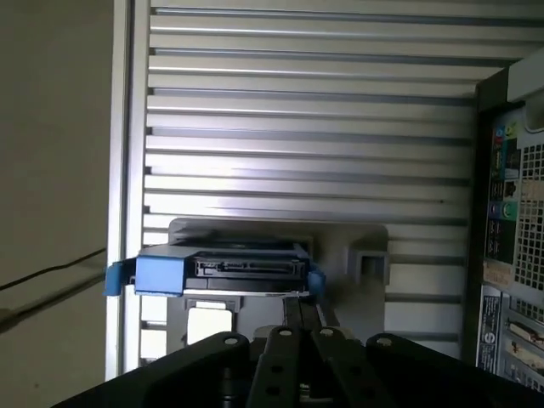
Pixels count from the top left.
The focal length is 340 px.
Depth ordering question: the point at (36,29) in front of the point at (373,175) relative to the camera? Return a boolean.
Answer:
false
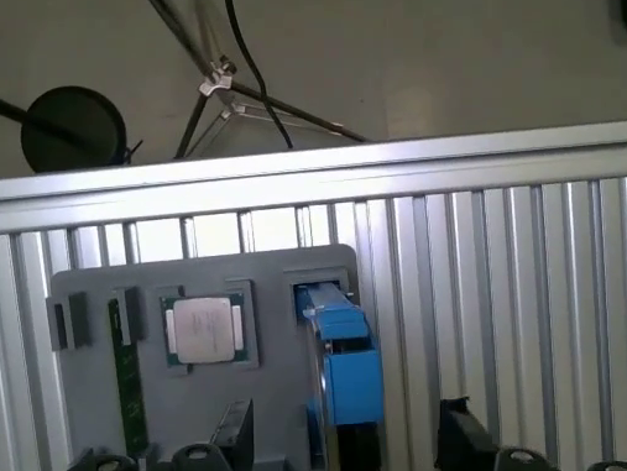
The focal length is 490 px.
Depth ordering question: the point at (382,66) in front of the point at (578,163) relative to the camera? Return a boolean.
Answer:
false
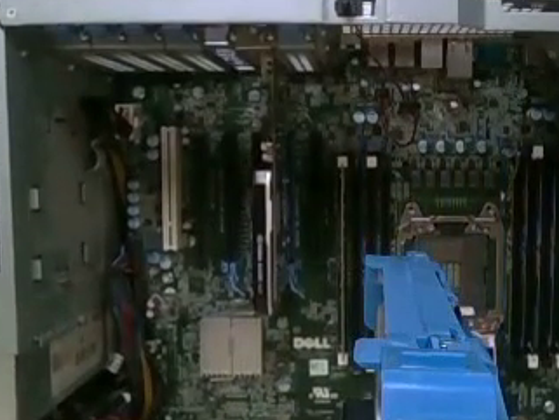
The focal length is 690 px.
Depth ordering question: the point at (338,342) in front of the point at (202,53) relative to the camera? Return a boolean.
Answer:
false
